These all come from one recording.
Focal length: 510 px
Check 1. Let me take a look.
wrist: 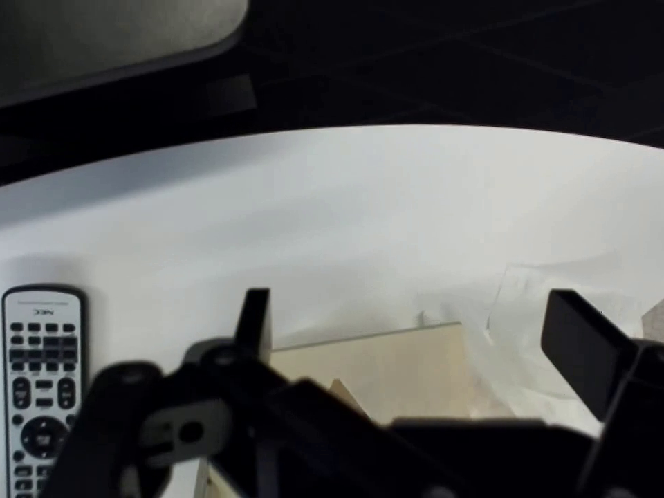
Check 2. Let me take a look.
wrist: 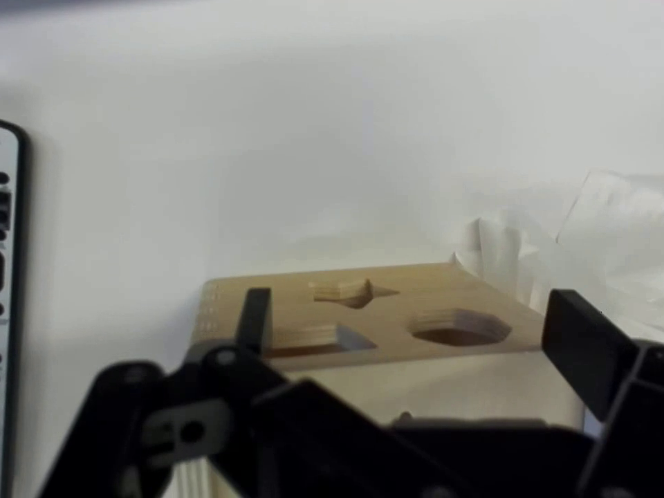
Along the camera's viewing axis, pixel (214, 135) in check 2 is 0.255 m out.
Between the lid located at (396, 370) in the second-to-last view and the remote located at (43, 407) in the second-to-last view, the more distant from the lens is the remote.
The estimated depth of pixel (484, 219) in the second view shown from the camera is 0.292 m.
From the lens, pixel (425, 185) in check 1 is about 0.363 m away.
